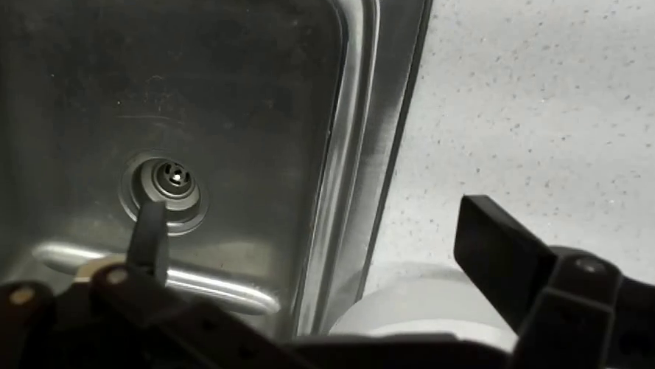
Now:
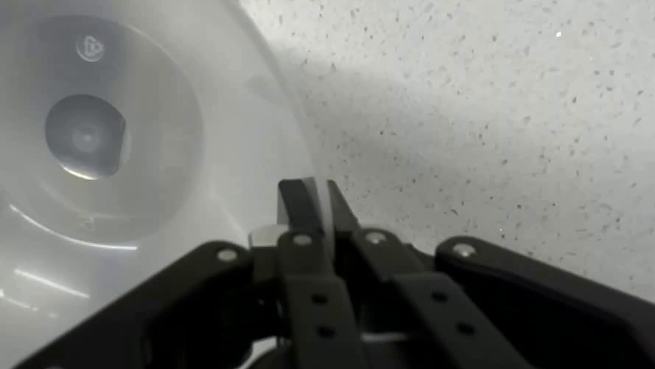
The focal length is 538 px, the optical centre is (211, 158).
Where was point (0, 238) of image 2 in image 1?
out of view
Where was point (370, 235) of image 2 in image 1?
on the gripper
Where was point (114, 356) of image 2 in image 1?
on the gripper
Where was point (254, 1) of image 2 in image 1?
[391, 224]
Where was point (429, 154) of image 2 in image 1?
hidden
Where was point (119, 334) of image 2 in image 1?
on the gripper
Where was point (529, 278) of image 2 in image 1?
on the gripper
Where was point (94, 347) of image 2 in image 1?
on the gripper
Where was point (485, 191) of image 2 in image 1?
hidden
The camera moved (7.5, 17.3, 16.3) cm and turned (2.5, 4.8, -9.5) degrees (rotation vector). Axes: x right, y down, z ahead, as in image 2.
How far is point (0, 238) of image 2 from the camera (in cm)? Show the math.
Same point in image 1: out of view, so can't triangulate
Depth by eye ~ 24.4 cm
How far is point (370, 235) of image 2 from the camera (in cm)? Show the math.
Same point in image 1: it moves with the camera, so can't triangulate
Depth by eye ~ 12.9 cm
